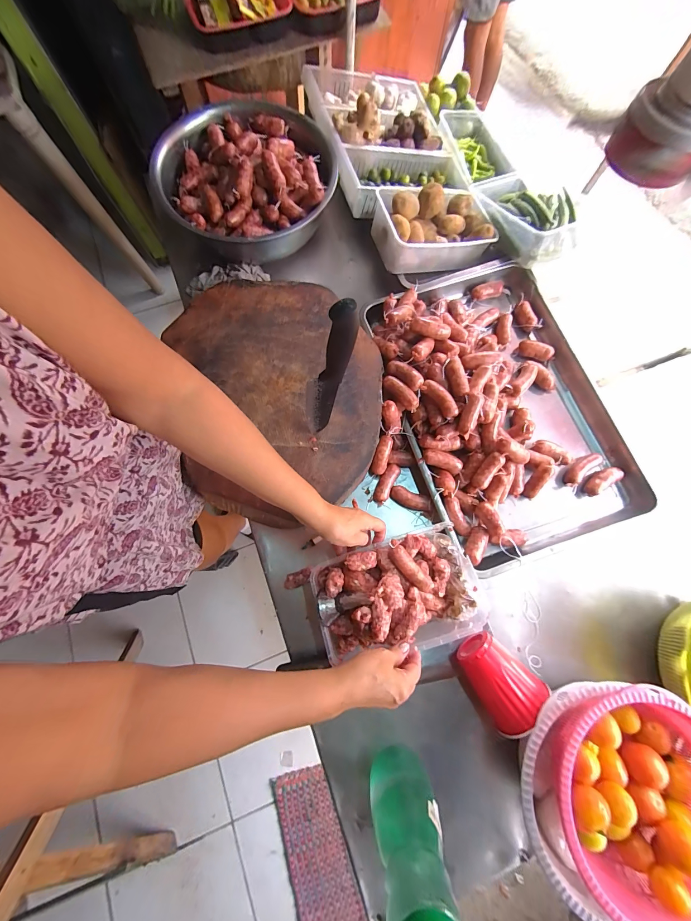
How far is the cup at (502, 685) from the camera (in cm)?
49.5
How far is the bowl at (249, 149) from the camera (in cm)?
68.4
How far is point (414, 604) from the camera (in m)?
0.454
